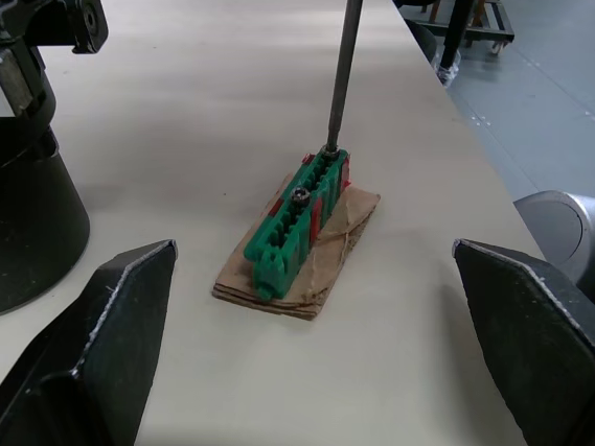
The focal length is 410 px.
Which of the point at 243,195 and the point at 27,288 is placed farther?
the point at 243,195

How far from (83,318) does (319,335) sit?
0.05 meters

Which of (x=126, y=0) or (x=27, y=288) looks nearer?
(x=27, y=288)

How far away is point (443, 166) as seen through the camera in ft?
0.46

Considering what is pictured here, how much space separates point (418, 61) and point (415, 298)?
0.14 meters

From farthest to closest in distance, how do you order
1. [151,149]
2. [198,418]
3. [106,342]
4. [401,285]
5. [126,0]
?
1. [126,0]
2. [151,149]
3. [401,285]
4. [198,418]
5. [106,342]

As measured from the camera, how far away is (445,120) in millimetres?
161

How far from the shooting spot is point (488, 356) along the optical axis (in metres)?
0.09

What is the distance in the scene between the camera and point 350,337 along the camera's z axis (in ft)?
0.32

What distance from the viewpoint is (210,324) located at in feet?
0.32

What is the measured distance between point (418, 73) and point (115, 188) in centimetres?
13.8

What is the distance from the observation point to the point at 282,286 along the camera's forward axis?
0.10 metres

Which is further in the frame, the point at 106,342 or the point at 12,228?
the point at 12,228

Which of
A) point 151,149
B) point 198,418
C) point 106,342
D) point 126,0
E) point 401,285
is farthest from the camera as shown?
point 126,0

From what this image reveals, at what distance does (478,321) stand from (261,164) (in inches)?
3.21

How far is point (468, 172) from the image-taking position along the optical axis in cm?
13.9

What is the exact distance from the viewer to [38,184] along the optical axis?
8.9cm

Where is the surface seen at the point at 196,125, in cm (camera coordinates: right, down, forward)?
(-3.8, -3.7, 15.5)

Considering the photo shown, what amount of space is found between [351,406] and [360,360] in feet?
0.03

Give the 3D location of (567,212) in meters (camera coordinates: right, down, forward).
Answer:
(0.167, -0.006, 0.261)

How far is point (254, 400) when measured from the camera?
0.280ft

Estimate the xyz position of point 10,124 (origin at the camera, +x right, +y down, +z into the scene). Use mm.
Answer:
(-54, -19, 76)

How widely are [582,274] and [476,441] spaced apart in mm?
197
